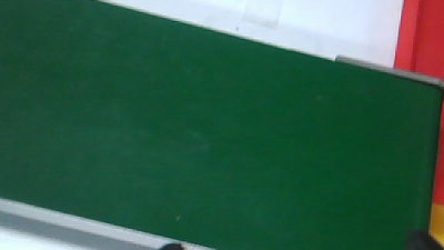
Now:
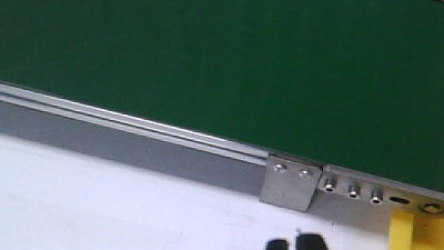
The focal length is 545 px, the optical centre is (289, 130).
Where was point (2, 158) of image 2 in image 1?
out of view
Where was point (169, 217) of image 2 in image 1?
out of view
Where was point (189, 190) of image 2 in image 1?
out of view
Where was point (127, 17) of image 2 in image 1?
[85, 103]
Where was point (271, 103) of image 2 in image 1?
[234, 200]
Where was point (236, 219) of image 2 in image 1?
out of view
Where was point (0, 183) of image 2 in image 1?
out of view
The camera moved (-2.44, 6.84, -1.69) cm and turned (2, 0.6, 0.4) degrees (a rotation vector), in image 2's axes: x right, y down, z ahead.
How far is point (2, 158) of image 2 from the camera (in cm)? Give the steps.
Match in image 1: out of view, so can't triangulate
Estimated depth ≈ 37.1 cm
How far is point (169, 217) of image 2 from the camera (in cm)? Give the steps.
Match in image 1: out of view, so can't triangulate
Estimated depth ≈ 36.5 cm
